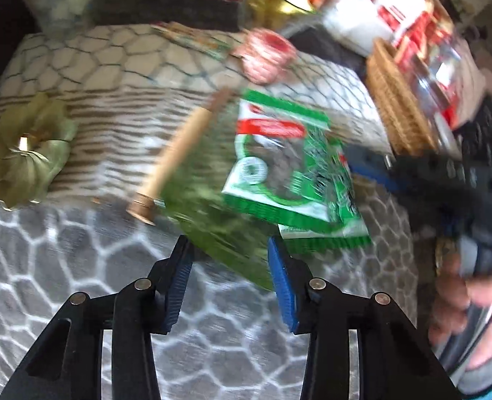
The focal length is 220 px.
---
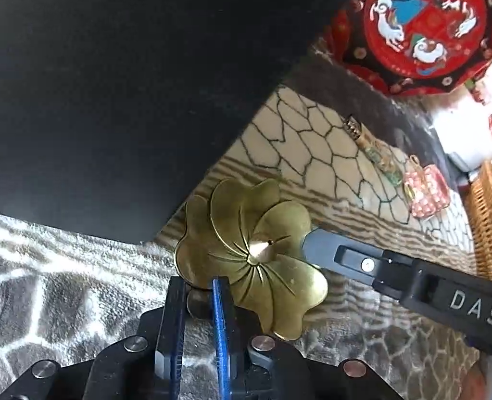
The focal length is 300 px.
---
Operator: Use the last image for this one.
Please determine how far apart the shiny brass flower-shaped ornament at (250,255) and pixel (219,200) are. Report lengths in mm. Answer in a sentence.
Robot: The segment joining the shiny brass flower-shaped ornament at (250,255) and pixel (219,200) has a length of 31mm.
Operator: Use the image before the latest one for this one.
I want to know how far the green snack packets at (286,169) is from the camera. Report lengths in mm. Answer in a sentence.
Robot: The green snack packets at (286,169) sit 132mm from the camera.
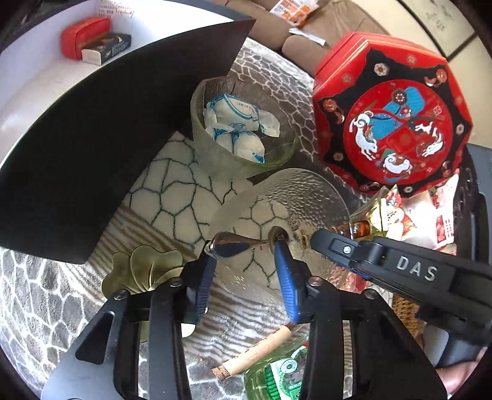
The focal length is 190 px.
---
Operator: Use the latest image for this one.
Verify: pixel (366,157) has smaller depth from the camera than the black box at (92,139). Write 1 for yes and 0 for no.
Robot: 0
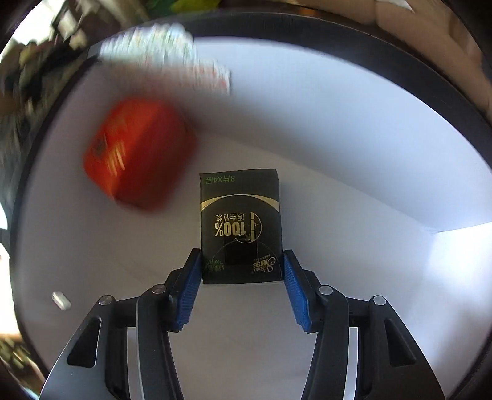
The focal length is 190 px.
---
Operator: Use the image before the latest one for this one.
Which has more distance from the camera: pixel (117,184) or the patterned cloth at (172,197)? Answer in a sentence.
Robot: Seen from the camera, of the patterned cloth at (172,197) and pixel (117,184) the further one is the patterned cloth at (172,197).
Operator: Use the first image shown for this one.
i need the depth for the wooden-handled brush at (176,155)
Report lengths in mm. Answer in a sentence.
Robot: The wooden-handled brush at (176,155) appears at a camera distance of 125mm.
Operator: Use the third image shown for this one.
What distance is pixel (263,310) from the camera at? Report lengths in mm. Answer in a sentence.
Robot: In camera coordinates, pixel (263,310) has a depth of 156mm.
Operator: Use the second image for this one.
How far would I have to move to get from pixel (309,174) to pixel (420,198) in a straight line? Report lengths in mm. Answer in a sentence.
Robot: Between pixel (309,174) and pixel (420,198), the distance is 135mm.
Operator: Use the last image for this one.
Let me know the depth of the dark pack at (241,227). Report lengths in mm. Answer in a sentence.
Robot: The estimated depth of the dark pack at (241,227) from the camera is 105mm.
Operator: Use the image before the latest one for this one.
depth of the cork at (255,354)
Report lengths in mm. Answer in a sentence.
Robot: The camera's distance to the cork at (255,354) comes out to 125mm.
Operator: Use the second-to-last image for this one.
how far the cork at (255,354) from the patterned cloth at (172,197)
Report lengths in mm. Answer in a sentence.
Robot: The real-world distance between the cork at (255,354) and the patterned cloth at (172,197) is approximately 159mm.
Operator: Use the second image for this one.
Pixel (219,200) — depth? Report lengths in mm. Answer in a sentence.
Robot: The distance from the camera to pixel (219,200) is 149mm.
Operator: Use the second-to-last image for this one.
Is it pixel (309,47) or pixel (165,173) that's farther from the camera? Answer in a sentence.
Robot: Of the pair pixel (309,47) and pixel (165,173), the one farther out is pixel (309,47).
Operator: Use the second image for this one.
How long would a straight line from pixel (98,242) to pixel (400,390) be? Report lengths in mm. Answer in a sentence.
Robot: The Euclidean distance from pixel (98,242) to pixel (400,390) measures 224mm.
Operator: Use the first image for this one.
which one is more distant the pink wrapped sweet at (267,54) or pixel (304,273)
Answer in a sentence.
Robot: Depth comparison of the pink wrapped sweet at (267,54) and pixel (304,273): the farther is the pink wrapped sweet at (267,54).
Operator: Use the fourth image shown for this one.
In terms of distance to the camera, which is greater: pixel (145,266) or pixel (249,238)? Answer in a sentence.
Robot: Of pixel (145,266) and pixel (249,238), the more remote from the camera is pixel (145,266).
